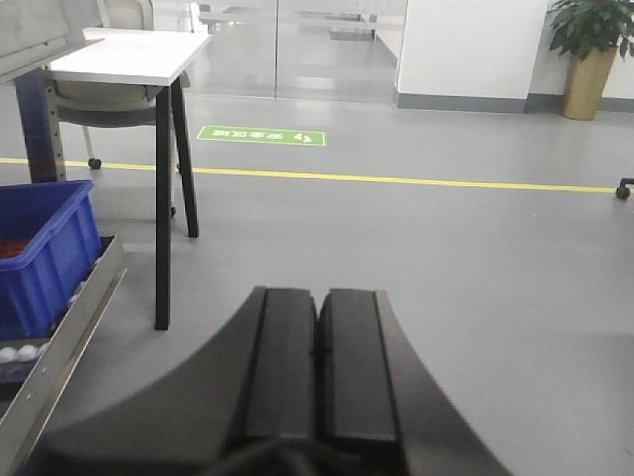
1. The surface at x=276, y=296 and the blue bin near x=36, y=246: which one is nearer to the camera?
the surface at x=276, y=296
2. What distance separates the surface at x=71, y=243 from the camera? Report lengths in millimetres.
1124 mm
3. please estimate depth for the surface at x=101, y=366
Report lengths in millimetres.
1452 mm
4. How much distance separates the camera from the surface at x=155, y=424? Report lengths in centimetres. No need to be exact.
7 cm
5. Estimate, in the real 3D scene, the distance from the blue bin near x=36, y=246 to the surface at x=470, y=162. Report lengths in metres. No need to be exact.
2.57 m
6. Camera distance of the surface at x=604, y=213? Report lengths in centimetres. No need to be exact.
249 cm
